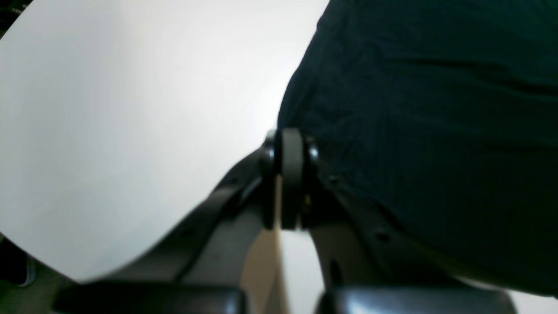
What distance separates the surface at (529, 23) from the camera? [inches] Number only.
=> 8.6
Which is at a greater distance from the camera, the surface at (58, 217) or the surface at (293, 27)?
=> surface at (293, 27)
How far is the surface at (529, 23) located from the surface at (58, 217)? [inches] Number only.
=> 16.0
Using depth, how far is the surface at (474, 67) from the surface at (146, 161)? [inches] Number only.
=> 10.1
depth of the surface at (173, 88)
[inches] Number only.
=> 6.7
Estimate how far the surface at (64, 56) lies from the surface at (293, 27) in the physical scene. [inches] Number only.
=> 7.0
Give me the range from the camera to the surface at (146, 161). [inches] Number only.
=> 5.9
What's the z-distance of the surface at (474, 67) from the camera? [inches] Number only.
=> 7.5
